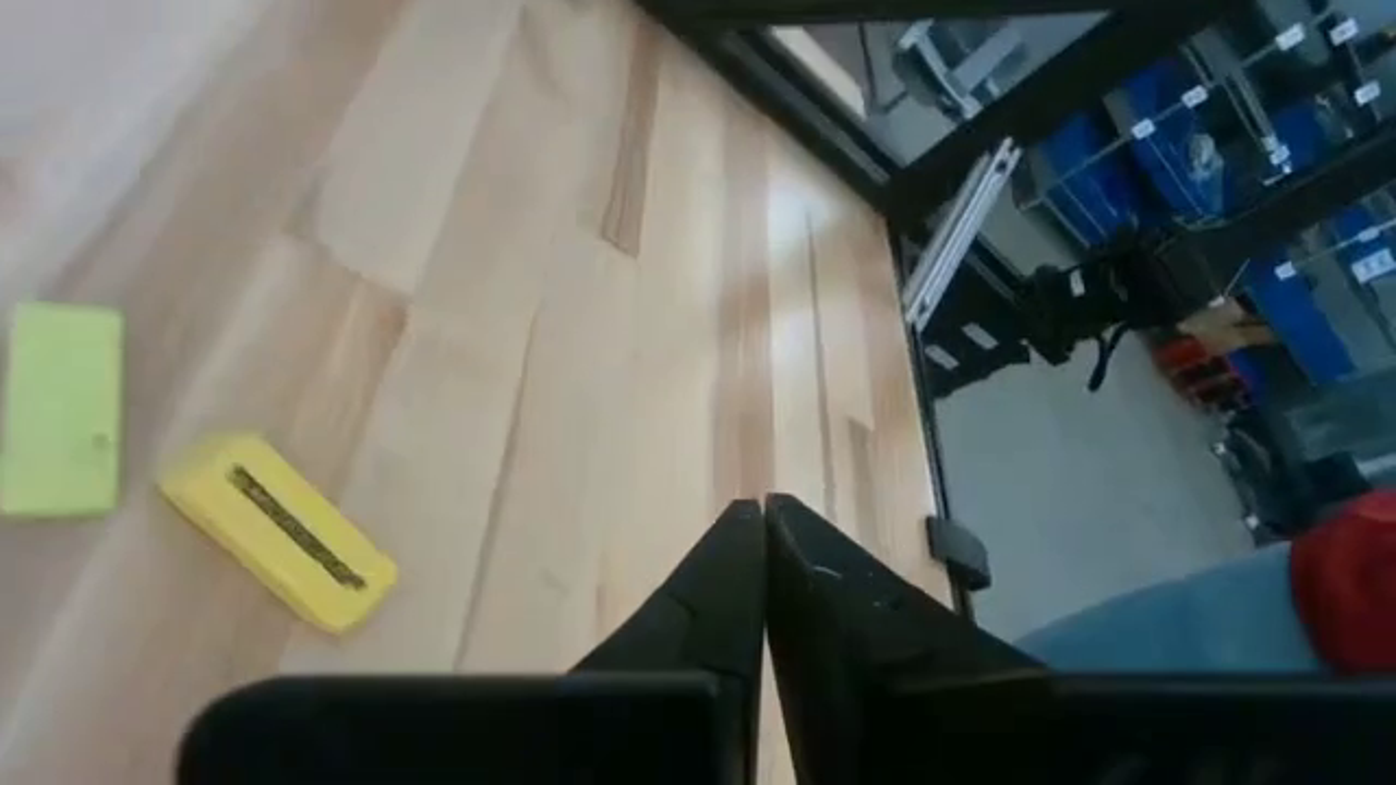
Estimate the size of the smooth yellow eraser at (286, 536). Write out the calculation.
Physical size ≈ 6.0 cm
Endpoints: (194, 449), (367, 612)
Size in pixels = sqrt((367 - 194)^2 + (612 - 449)^2) = 238 px
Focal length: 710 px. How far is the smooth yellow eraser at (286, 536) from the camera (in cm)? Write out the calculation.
Distance = focal length * physical size / size in pixels = 710 * 6.0 / 238 = 17.9 cm
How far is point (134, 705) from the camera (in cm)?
15.0
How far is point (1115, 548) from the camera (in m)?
2.79
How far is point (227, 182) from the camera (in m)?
0.21
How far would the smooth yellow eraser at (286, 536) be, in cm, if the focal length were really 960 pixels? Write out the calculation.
Distance = focal length * physical size / size in pixels = 960 * 6.0 / 238 = 24.2 cm
